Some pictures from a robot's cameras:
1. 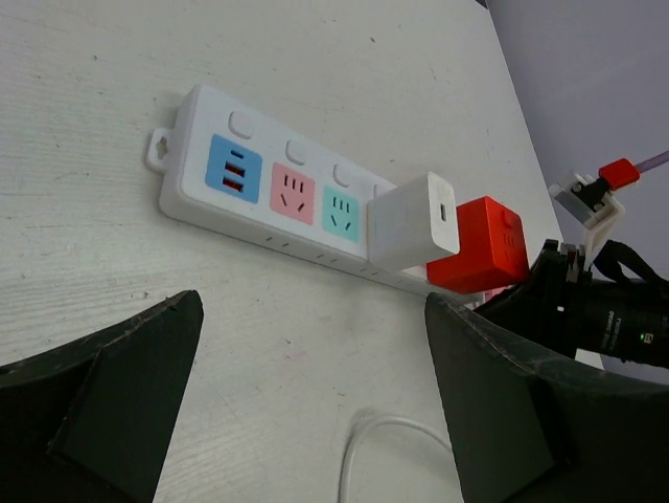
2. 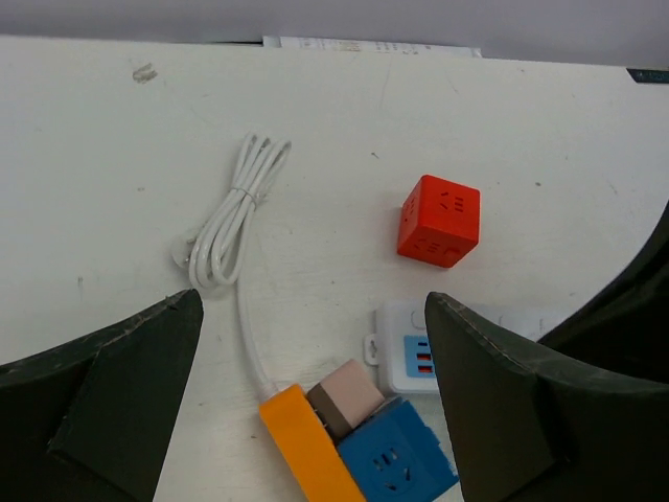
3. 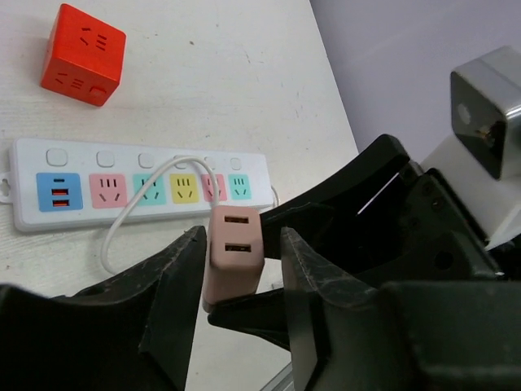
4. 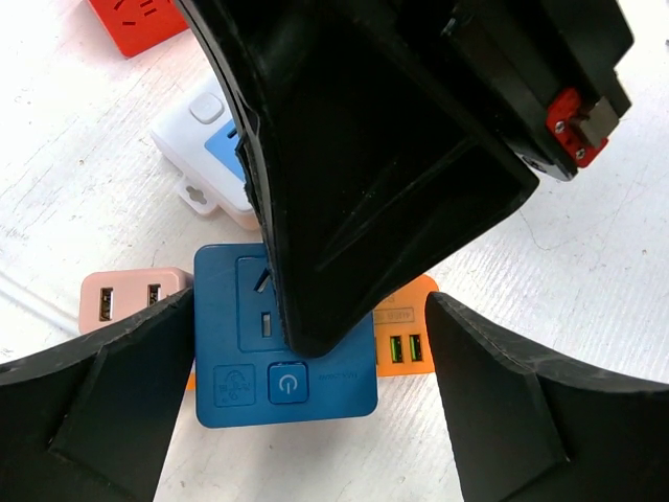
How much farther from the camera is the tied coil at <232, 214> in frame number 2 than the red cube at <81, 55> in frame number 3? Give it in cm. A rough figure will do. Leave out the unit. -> 7
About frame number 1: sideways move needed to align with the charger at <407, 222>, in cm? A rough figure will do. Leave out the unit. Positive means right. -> +6
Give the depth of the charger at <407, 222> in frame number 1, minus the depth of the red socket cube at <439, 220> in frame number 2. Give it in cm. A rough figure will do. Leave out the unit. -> -9
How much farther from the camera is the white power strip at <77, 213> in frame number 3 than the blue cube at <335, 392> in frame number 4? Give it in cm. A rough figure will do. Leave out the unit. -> 15
